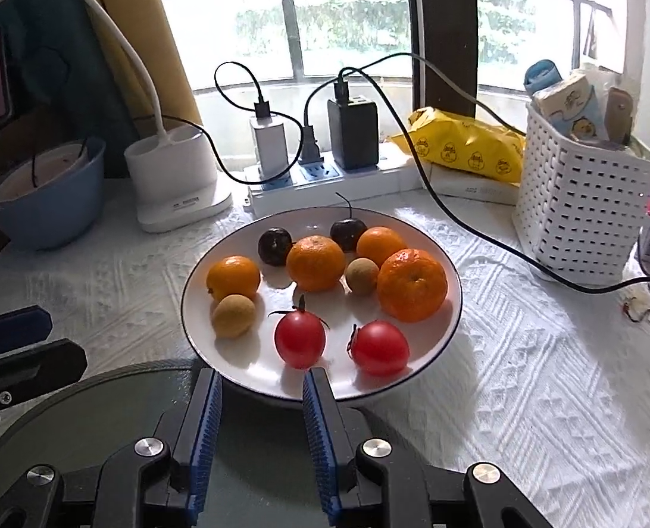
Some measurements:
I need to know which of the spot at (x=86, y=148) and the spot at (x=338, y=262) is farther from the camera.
the spot at (x=86, y=148)
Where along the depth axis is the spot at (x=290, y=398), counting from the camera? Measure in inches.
6.3 inches
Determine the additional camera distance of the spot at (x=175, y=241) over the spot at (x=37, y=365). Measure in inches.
8.8 inches
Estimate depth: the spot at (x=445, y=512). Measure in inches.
2.6 inches
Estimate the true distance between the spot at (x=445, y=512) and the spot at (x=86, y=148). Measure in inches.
16.8 inches
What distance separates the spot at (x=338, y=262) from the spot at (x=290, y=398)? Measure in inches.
4.2 inches
